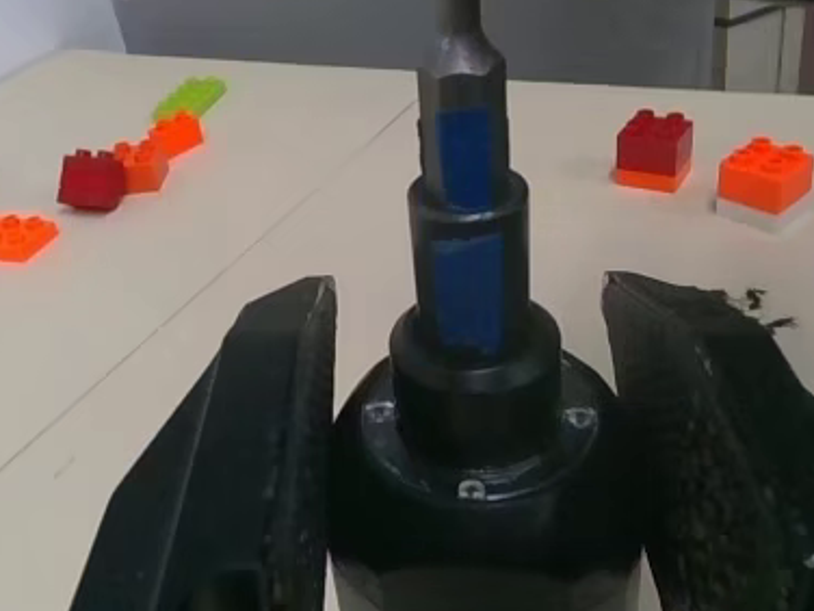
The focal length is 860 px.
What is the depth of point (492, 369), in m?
0.07
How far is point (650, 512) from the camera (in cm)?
7.8
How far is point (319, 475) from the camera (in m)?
0.07
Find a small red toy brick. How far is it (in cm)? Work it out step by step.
Pixel: (94, 178)
Edge pixels: (62, 176), (125, 183)
Span in pixels = √((125 − 62)² + (183 − 176)²) = 63 px
Real span ≈ 3.3 cm
Distance from the camera = focal length × real span ÷ span in pixels = 860 × 3.3 ÷ 63 = 45.0 cm
